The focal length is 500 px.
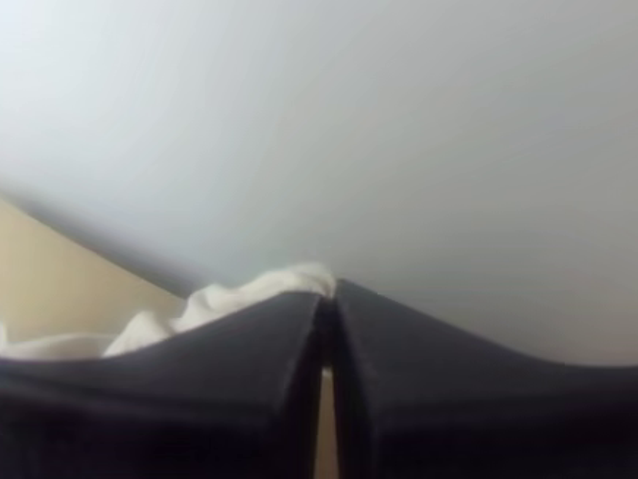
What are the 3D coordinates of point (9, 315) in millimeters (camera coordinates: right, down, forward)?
(-396, 112, 557)

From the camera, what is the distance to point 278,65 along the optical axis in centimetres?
57.0

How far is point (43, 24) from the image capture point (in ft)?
2.284

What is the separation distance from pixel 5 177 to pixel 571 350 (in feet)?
3.559

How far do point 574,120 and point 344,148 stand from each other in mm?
266

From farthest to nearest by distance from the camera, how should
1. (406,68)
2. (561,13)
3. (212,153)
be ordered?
(212,153) > (406,68) > (561,13)

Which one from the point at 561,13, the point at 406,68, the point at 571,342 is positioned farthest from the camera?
the point at 571,342

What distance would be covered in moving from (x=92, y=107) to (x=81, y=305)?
0.320 m

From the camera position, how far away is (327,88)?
56.0 cm

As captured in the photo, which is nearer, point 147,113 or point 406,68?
point 406,68

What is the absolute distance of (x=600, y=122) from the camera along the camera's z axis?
45.9 cm

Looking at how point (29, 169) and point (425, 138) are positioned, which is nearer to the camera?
point (425, 138)

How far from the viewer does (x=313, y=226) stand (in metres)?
0.653

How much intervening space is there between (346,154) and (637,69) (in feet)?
1.138

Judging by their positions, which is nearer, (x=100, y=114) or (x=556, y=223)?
(x=556, y=223)

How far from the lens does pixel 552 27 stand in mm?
435

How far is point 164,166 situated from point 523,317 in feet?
1.765

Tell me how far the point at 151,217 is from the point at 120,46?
0.270m

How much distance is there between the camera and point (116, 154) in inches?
29.25

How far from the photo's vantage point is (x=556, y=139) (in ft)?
1.596

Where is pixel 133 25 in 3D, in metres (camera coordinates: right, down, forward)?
(-0.264, -0.292, 0.626)

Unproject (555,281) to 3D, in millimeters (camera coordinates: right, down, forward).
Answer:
(282, 59, 558)

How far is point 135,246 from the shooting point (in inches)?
32.04
